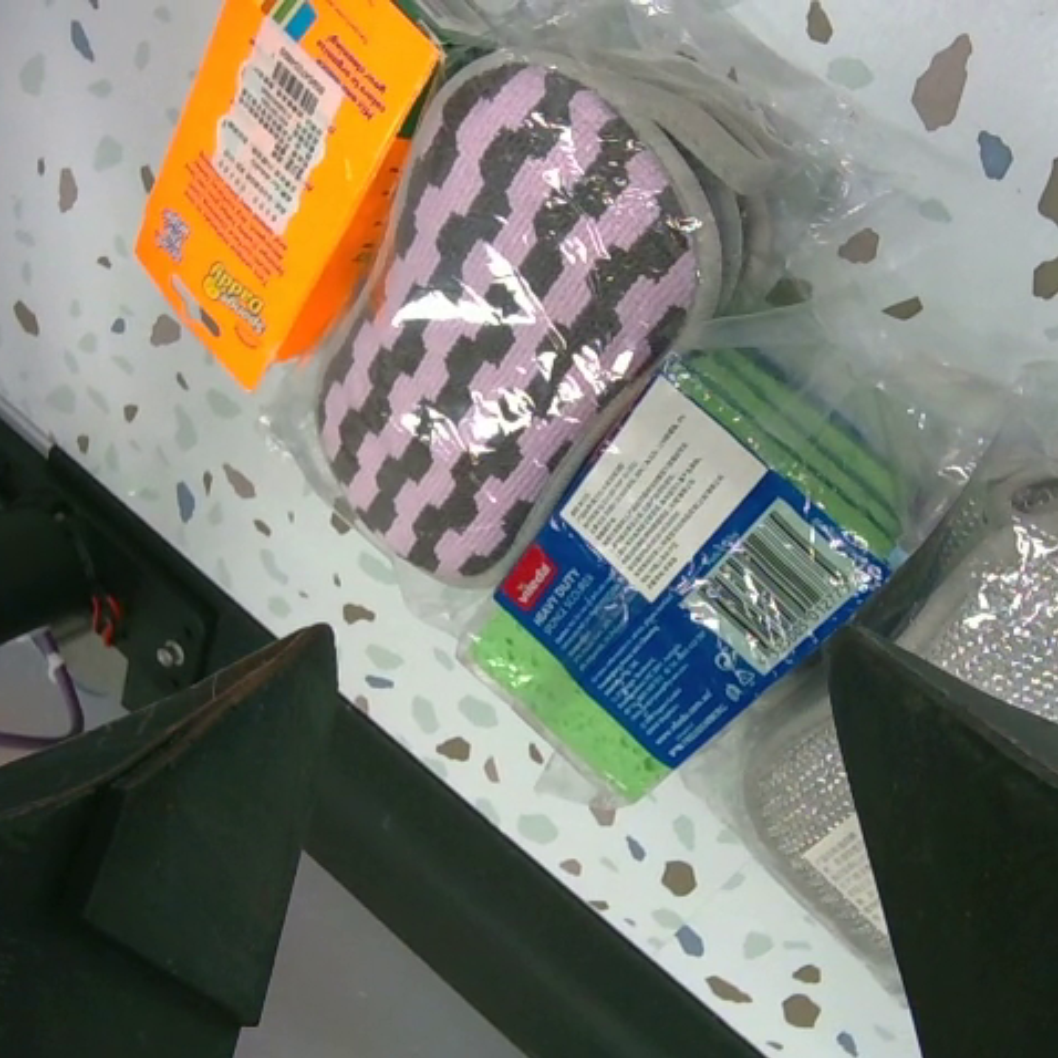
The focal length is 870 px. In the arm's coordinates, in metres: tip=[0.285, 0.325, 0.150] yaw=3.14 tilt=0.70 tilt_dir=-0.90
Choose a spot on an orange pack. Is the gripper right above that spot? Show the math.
Orange pack: at (273, 193)
Where the gripper would land: (731, 521)
Error right in the image ~ -0.150 m
Error up in the image ~ 0.079 m
Image right, in the arm's axes = (cos(yaw), sin(yaw)) = (cos(3.14), sin(3.14)) = (-1.000, 0.002)
Image up, in the arm's axes = (-sin(yaw), cos(yaw)) = (-0.002, -1.000)
Move = error right * image right + error up * image up = -0.150 * (-1.000, 0.002) + 0.079 * (-0.002, -1.000) = (0.150, -0.079) m
Goal = tip + move = (0.285, 0.325) + (0.150, -0.079) = (0.435, 0.246) m
Distance to move = sqrt(0.150**2 + (-0.079)**2) = 0.170 m
Lined up (within 0.02 m)? 0.170 >= 0.02, so no
